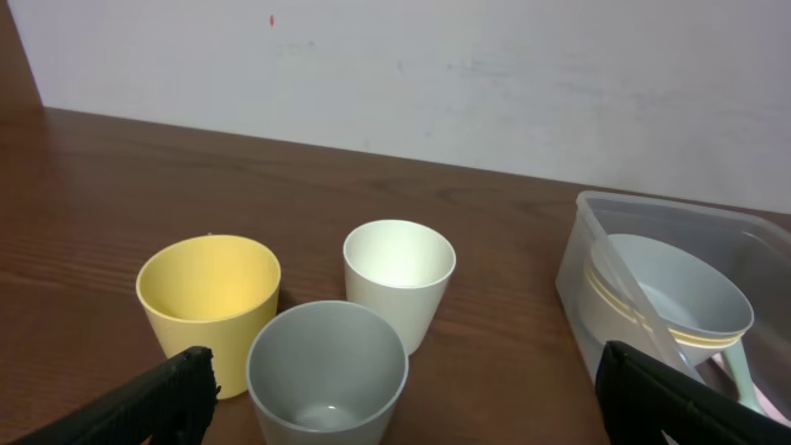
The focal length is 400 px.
Prompt: If the image were mistakenly rotated 180 degrees, which side of centre would the container seen at column 734, row 240 land on, left or right?
[a] left
[b] right
Response: a

Prompt: If the photo were rotated a quarter turn clockwise, would the container seen at column 734, row 240 end up nearer the bottom or top?
[a] bottom
[b] top
Response: a

